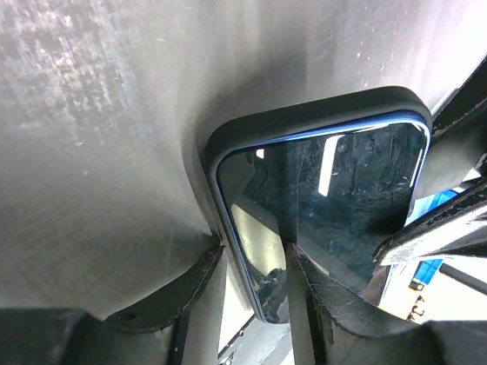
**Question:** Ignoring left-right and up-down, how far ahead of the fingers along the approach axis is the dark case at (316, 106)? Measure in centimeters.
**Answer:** 1.5 cm ahead.

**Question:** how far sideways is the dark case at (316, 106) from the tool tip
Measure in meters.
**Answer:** It's 0.020 m to the right.

